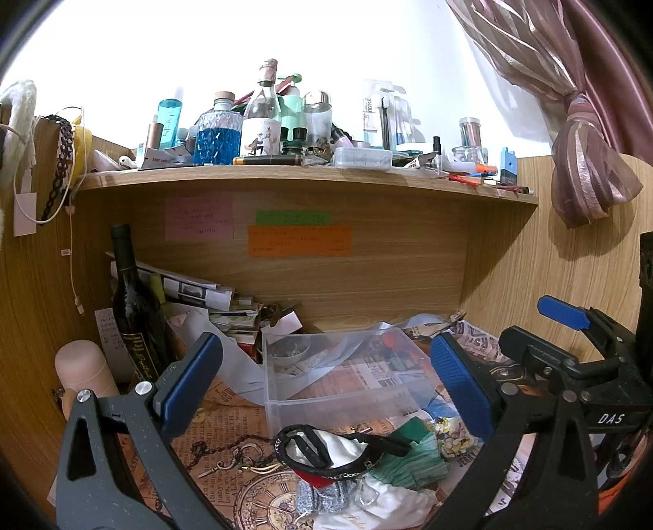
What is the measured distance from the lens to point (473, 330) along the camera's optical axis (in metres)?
0.545

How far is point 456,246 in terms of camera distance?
0.571 m

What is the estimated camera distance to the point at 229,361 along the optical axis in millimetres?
358

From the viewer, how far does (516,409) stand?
0.050 m

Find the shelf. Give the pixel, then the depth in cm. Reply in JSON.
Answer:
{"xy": [306, 173], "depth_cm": 26.0}

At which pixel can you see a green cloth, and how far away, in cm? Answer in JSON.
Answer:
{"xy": [412, 465], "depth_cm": 18.5}

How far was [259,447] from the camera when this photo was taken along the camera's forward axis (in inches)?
9.95

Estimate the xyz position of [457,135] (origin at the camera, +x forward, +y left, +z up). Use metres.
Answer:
(0.525, -0.341, 0.331)

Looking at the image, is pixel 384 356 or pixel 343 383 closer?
pixel 343 383

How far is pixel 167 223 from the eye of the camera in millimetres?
428

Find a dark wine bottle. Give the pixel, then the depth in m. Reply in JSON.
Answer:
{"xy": [135, 322], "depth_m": 0.235}

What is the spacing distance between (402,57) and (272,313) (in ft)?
2.241

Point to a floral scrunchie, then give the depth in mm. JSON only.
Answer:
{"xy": [453, 436], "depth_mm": 245}

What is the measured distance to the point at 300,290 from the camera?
0.518 metres

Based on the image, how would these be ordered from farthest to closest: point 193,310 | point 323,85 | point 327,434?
point 323,85
point 193,310
point 327,434

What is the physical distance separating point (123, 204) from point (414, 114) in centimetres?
66.6

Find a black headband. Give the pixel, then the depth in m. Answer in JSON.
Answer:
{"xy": [327, 449], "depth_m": 0.222}

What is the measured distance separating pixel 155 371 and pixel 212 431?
0.116 m

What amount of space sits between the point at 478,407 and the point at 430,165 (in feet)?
1.035

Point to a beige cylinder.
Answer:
(84, 371)

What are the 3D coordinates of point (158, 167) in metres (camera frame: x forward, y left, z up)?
(0.250, 0.213, 0.122)

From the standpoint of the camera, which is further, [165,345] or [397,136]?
[397,136]

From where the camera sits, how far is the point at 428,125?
51.0 centimetres
